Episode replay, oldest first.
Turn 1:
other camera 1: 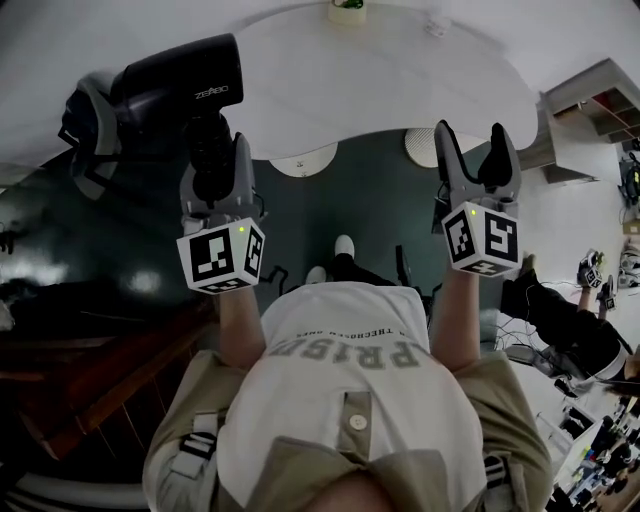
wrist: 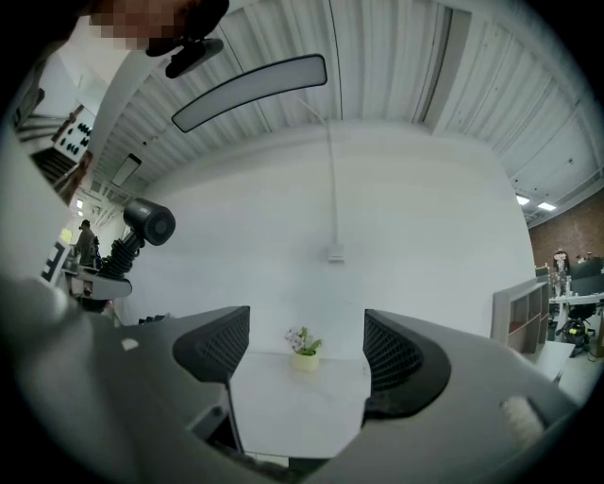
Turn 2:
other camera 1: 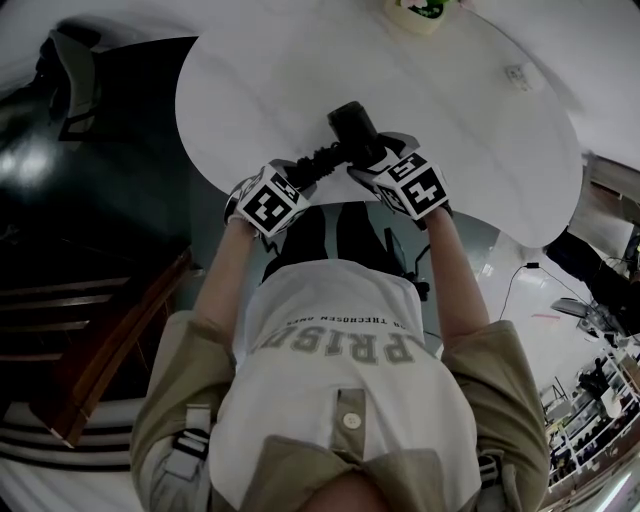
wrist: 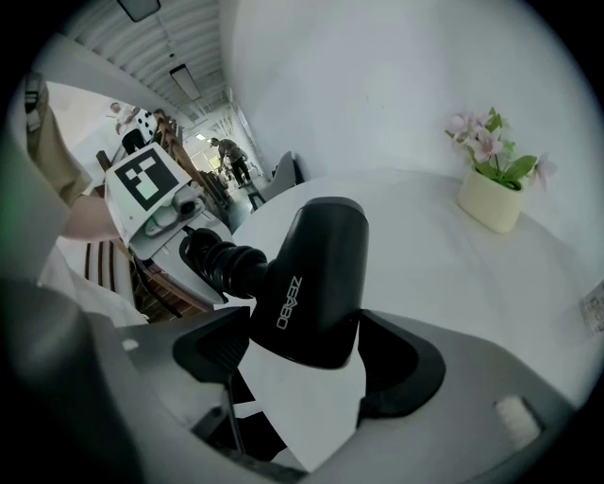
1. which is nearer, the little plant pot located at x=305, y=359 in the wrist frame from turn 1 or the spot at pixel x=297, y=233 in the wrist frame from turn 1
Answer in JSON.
{"answer": "little plant pot located at x=305, y=359 in the wrist frame from turn 1"}
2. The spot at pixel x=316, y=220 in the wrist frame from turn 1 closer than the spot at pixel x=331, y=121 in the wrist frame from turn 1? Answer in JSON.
{"answer": true}
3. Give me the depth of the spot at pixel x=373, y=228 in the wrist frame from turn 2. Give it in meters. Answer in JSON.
{"answer_m": 0.24}
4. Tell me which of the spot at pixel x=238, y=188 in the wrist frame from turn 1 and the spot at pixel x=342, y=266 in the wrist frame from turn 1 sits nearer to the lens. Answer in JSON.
{"answer": "spot at pixel x=342, y=266 in the wrist frame from turn 1"}
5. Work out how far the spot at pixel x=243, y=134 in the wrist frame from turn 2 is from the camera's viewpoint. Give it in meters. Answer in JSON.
{"answer_m": 3.05}
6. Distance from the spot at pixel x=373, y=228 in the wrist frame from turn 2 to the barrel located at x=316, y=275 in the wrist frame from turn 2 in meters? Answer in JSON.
{"answer_m": 0.19}
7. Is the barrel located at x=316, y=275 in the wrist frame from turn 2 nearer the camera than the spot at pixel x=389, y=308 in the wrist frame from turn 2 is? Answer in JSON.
{"answer": true}
